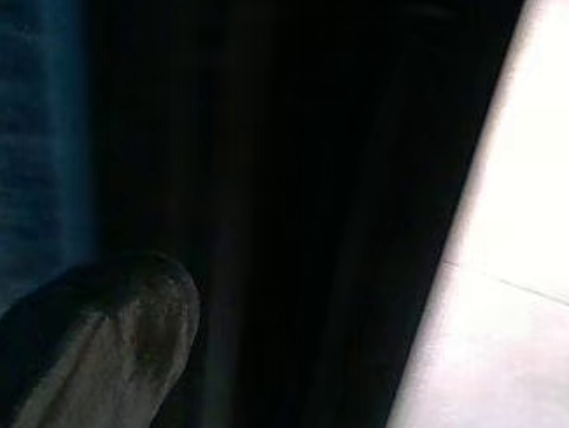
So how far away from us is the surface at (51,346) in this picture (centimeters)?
About 7.0 cm from the camera.
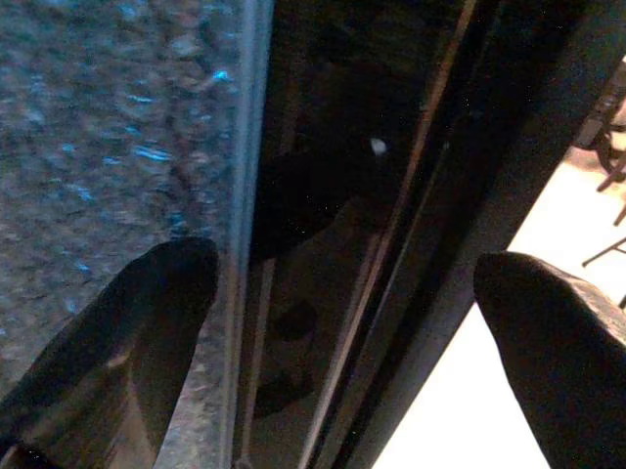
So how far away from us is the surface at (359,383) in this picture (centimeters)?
About 15.4 cm from the camera.
